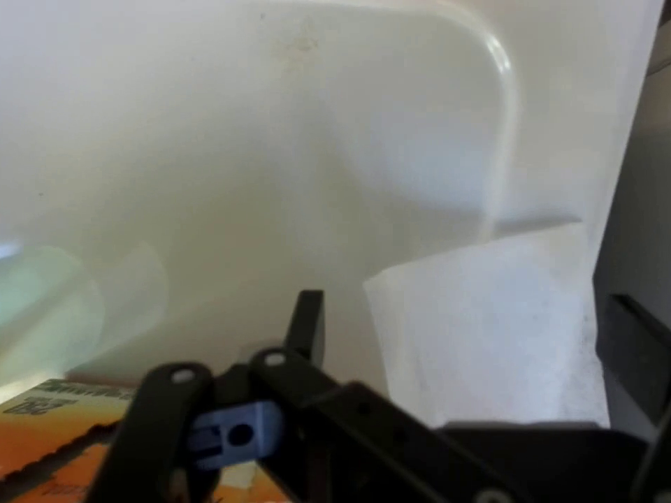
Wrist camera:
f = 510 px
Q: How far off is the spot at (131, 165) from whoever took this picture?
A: Looks like 214 mm.
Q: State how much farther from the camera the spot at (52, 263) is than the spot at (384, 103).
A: The spot at (52, 263) is farther by 56 mm.
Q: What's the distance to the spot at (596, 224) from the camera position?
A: Looks like 166 mm.
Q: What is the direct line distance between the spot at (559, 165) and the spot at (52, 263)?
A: Close to 214 mm.
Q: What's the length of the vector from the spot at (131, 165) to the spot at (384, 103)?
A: Somewhere around 107 mm.
